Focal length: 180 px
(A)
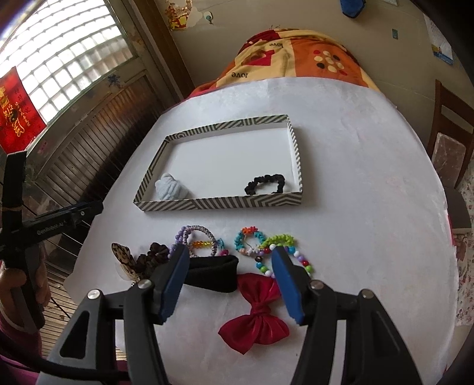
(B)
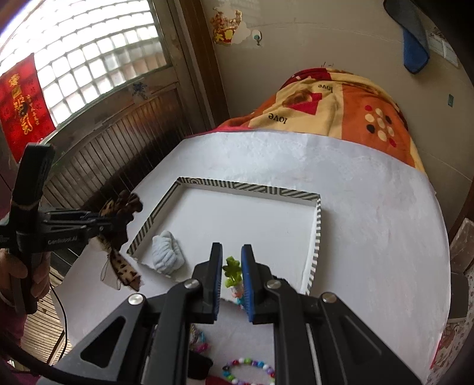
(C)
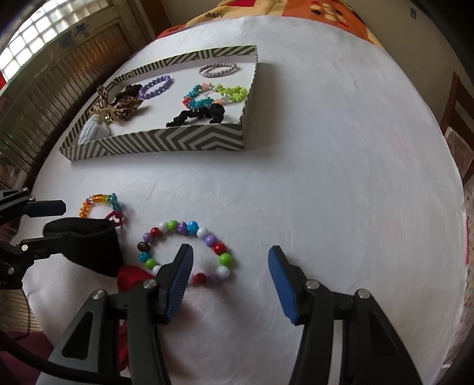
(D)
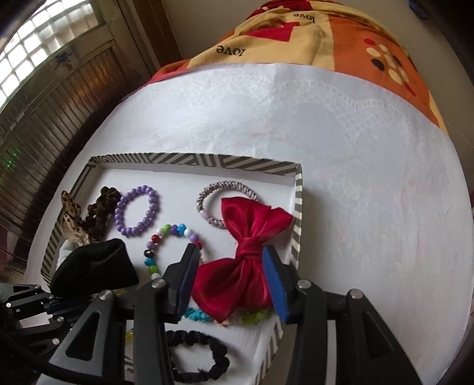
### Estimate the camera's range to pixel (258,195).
Roughly 0.186 metres.

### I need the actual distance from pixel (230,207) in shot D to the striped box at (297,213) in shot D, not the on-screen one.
Around 0.060 metres.

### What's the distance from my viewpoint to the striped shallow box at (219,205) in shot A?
About 0.305 metres from the camera.

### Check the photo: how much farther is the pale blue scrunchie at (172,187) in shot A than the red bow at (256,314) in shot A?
The pale blue scrunchie at (172,187) in shot A is farther by 0.138 metres.

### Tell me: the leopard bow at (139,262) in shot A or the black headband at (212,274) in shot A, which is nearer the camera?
The black headband is closer.

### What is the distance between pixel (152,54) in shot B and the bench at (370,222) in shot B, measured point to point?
Roughly 0.827 metres.

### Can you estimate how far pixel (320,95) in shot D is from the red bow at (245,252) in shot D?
Around 0.208 metres, point to point.

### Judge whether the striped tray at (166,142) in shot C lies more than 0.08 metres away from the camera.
Yes

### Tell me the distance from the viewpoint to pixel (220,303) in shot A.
Maybe 0.228 metres.

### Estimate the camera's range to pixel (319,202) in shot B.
About 0.303 metres from the camera.

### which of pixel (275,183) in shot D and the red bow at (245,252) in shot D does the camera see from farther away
Pixel (275,183) in shot D, I'd say.

